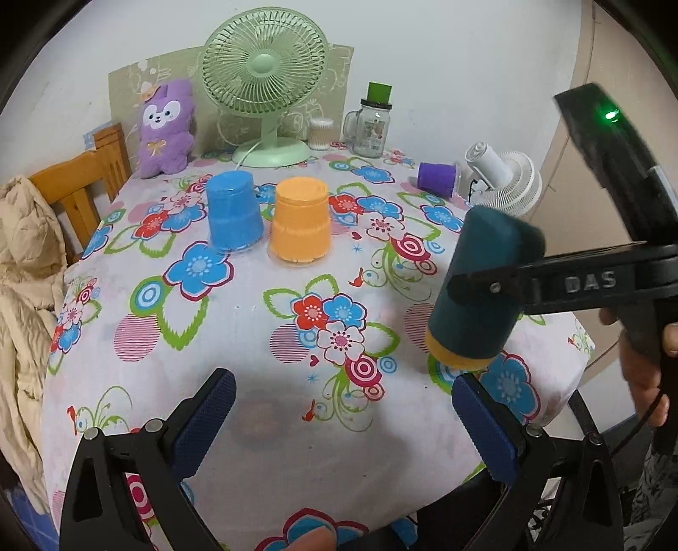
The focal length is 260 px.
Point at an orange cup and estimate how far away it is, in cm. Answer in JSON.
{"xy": [300, 221], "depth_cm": 24.0}
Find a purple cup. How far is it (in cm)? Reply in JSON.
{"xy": [437, 179], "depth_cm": 43.1}
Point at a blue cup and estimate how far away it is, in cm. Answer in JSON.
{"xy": [233, 212], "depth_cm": 24.5}
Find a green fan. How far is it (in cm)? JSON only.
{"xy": [265, 85], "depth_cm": 30.4}
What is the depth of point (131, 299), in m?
0.217
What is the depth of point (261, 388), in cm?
18.7
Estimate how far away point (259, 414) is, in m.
0.173
